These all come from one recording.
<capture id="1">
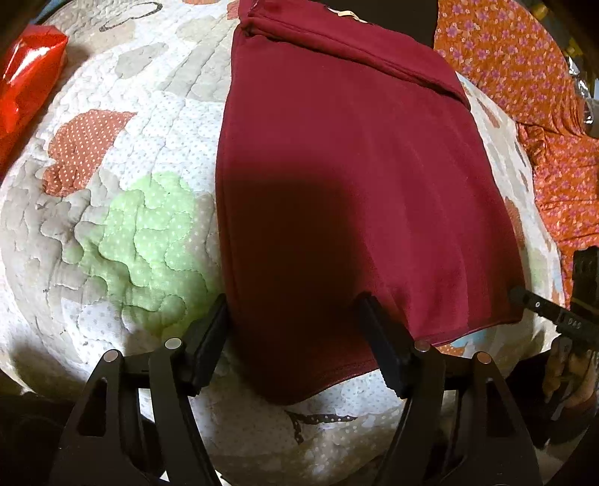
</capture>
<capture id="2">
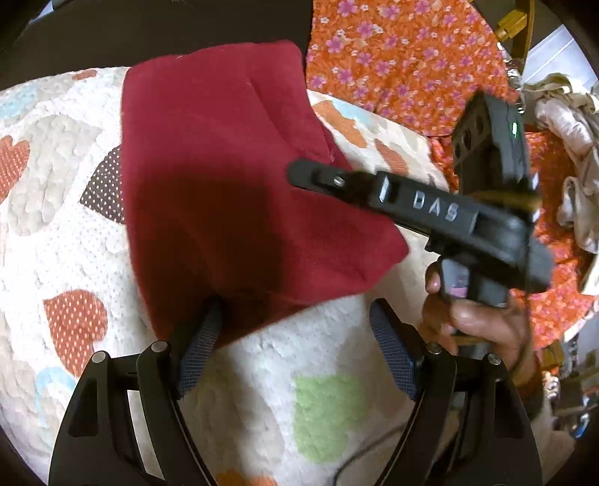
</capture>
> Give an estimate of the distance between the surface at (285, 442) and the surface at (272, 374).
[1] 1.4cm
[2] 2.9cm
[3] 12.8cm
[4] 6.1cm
[4]
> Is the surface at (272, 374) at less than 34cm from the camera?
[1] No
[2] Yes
[2]
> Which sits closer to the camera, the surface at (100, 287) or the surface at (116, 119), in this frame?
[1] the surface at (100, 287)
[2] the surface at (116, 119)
[1]
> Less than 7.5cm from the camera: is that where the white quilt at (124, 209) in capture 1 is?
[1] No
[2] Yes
[1]
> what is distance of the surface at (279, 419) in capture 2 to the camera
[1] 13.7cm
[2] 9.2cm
[1]
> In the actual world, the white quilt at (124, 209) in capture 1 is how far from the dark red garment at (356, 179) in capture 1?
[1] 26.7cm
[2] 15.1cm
[2]
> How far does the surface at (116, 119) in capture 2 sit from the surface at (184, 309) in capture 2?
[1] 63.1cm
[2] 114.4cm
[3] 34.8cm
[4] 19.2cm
[4]
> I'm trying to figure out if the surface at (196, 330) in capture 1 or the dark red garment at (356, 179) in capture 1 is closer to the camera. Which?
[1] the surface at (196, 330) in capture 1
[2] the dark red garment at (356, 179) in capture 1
[1]
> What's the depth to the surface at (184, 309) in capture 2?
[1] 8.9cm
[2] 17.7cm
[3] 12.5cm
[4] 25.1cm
[3]
